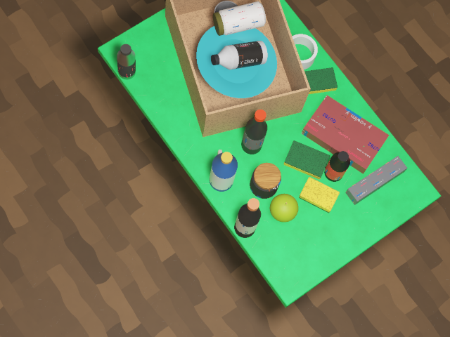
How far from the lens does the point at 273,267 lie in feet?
8.750

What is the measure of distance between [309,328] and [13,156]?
1.223 m

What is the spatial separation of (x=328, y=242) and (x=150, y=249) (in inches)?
35.83

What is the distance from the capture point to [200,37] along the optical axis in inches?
113.08

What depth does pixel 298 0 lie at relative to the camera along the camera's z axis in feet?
12.431

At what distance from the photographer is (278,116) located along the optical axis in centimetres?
279.5

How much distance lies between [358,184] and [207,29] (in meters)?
0.646

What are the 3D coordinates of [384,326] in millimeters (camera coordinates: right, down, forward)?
(562, 557, 3397)

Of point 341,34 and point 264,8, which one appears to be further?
point 341,34

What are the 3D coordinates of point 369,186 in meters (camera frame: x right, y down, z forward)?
(0.407, 0.051, 2.724)

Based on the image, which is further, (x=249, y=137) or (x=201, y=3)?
(x=201, y=3)

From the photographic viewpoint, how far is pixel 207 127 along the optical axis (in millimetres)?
2708

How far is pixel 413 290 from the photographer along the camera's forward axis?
3.447 m

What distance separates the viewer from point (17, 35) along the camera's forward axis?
143.57 inches

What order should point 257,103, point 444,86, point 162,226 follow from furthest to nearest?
point 444,86
point 162,226
point 257,103

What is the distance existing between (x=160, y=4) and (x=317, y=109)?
117.8 centimetres

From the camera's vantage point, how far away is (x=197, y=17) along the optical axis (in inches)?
113.88

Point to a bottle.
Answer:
(247, 218)
